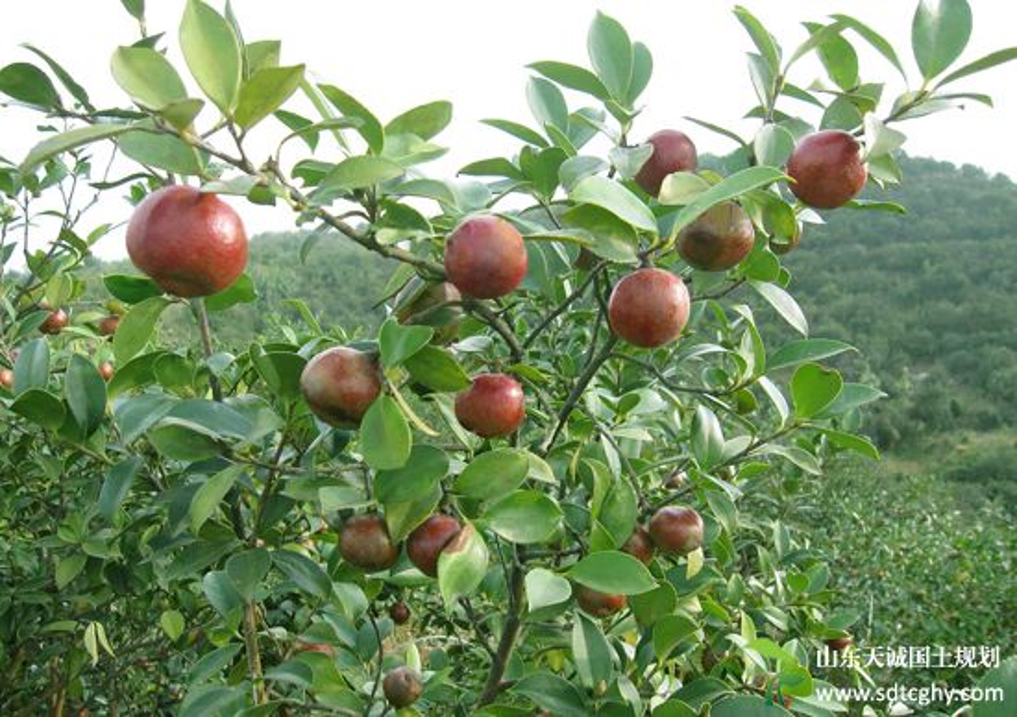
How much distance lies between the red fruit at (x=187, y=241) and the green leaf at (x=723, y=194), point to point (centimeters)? approximately 22.8 centimeters
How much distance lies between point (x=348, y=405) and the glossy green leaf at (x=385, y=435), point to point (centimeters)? approximately 2.8 centimeters
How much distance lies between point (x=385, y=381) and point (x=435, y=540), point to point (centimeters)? approximately 9.2 centimeters
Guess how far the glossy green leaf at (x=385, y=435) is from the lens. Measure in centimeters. approximately 63.2 centimeters
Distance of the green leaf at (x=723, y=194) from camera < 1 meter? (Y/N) Y
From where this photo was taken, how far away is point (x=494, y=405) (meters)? approximately 0.713 meters
